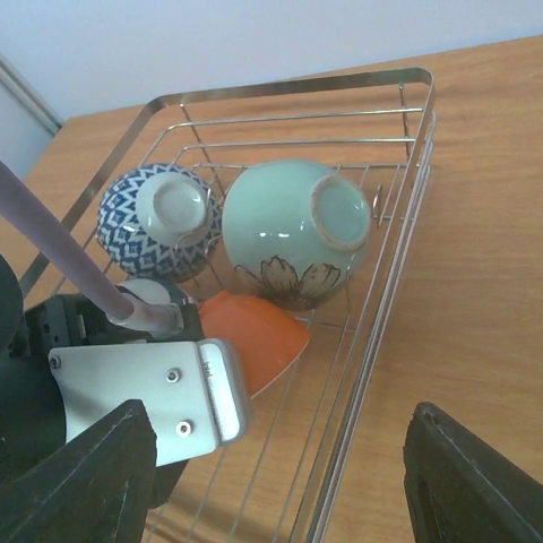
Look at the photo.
Would you mind estimating how wide the green bowl seen at <286, 232> is, in inches?
4.0 inches

Between the blue-patterned bowl seen at <145, 226> and the green bowl seen at <286, 232>, what's closest to the camera?
the green bowl

